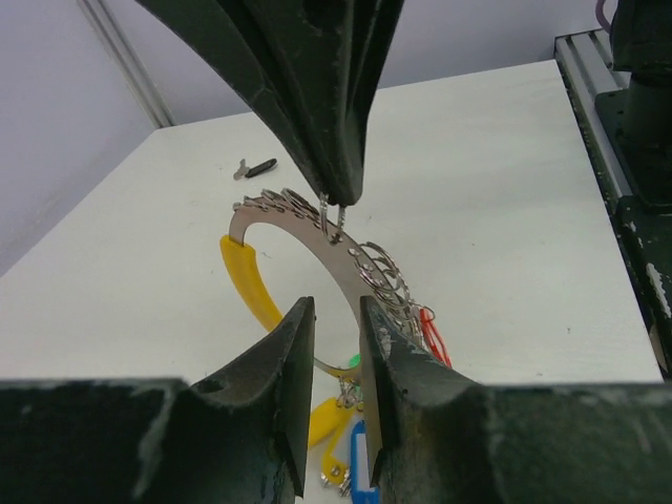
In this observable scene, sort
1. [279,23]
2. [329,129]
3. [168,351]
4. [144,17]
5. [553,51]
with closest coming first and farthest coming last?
[279,23] < [329,129] < [168,351] < [553,51] < [144,17]

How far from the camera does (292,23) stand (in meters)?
0.076

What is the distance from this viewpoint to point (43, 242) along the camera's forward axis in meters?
0.569

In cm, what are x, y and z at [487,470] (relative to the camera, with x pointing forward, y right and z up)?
(3.0, 1.1, -1.6)

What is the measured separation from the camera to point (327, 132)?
0.347ft

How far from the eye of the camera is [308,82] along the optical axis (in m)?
0.090

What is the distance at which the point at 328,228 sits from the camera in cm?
14.4

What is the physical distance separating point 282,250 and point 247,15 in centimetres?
33.9

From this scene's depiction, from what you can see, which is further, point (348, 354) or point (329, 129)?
point (348, 354)

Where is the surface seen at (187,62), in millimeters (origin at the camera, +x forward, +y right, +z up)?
(742, -283, 345)

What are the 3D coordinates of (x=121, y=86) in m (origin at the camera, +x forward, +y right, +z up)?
(0.750, -0.409, 0.305)

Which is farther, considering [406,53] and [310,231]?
[406,53]

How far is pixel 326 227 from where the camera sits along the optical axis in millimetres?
144

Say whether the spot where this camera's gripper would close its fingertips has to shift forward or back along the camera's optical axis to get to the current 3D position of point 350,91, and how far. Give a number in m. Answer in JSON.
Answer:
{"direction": "back", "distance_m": 0.041}

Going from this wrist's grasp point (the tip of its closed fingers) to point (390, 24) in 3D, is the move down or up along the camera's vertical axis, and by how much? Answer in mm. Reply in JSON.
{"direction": "up", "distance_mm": 86}

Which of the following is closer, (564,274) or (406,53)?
(564,274)

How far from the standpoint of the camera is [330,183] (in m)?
0.128

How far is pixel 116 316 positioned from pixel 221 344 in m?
0.140

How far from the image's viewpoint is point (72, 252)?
20.64 inches

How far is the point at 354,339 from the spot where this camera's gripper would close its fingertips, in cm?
16.8

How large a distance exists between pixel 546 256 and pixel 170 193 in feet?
1.576

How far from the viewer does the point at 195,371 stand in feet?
1.079

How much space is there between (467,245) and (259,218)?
9.40 inches

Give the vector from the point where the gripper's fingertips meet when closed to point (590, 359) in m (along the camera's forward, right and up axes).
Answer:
(0.103, 0.157, -0.048)

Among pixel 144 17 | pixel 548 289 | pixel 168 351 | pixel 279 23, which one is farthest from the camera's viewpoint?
pixel 144 17

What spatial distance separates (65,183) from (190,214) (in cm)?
28.6

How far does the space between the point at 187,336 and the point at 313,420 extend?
157 mm
